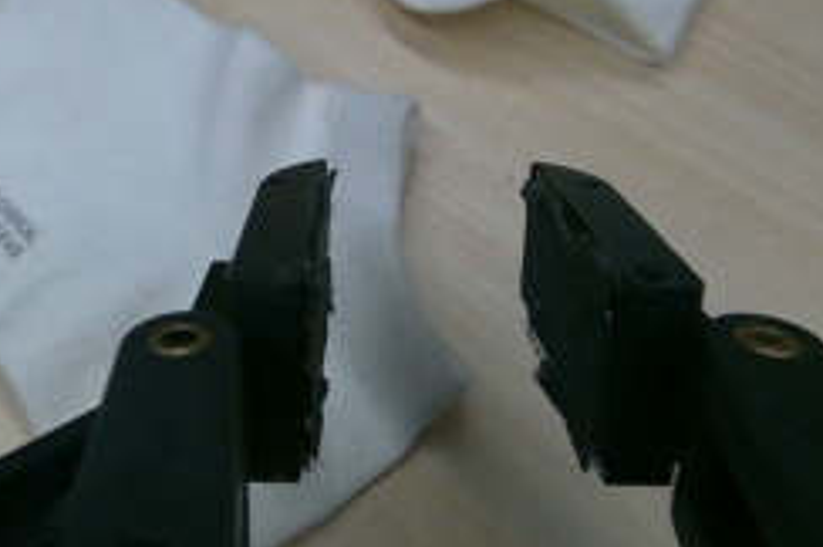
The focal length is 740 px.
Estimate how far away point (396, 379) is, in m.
0.130
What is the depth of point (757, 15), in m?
0.168
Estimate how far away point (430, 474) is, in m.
0.122
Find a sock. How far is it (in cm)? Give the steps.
Location: (38, 126)
Endpoints: (2, 371), (200, 18)
Apparent size = √((200 - 2)² + (371 - 18)²) = 405 px
Physical size ≈ 8.4 cm
Depth = focal length · physical size / apparent size = 740 · 8.4 / 405 = 15.3 cm
